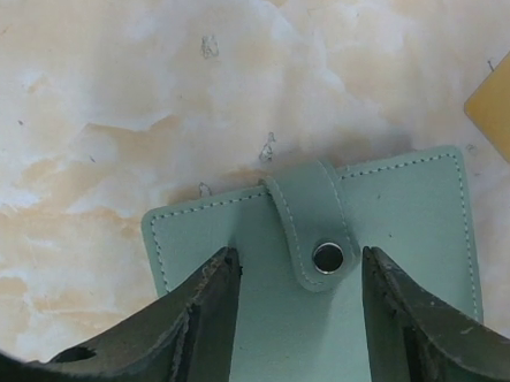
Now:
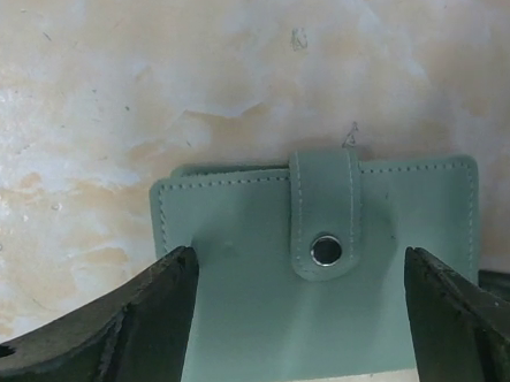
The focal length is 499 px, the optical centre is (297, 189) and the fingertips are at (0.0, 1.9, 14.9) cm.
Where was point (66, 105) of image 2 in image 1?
out of view
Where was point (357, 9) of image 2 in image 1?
[269, 16]
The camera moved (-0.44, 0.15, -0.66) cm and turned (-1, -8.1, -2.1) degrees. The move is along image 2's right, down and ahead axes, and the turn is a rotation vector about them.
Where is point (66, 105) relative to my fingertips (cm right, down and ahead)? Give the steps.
Same point in image 1: out of view, so can't triangulate
Depth by eye ≈ 16.4 cm
Right of the camera = (x − centre x) × depth / focal length = (66 − 297) × 16.4 / 499 = -7.6 cm
Down from the camera = (y − centre y) × depth / focal length = (105 − 189) × 16.4 / 499 = -2.8 cm
From the fingertips = (right, down, depth) − fingertips = (-7.6, -2.8, 16.4) − (0.0, 1.9, 14.9) = (-7.6, -4.7, 1.5) cm
Is that point where the fingertips would close? no
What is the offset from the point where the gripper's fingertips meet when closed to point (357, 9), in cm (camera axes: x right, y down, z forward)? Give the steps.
Same point in image 1: (269, 16)
Lens distortion: small
Corrected for the turn = (269, 16) rotated by (1, 8.1, 2.1) degrees = (346, 6)
Disparity in x = 346 − 357 = -11 px
Pixels from centre = 346 − 297 = 49 px
Depth = (focal length × move right − pixels from centre × move ahead) / disparity = (499 × (-0.44) − 49 × (-0.66)) / (-11) = (-219.56 − (-32.34)) / (-11) = -187.22 / (-11) = 17.0 cm
Right of the camera = (x − centre x) × depth / focal length = (357 − 297) × 17.0 / 499 = 2.0 cm
Down from the camera = (y − centre y) × depth / focal length = (9 − 189) × 17.0 / 499 = -6.1 cm
From the fingertips = (right, down, depth) − fingertips = (2.0, -6.1, 17.0) − (0.0, 1.9, 14.9) = (2.0, -8.0, 2.1) cm
Is that point where the fingertips would close? no
